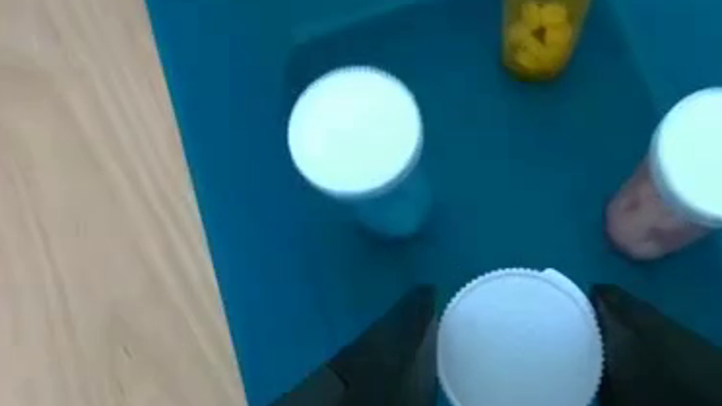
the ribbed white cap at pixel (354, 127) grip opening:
2.6cm
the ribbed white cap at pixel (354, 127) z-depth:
12.3cm
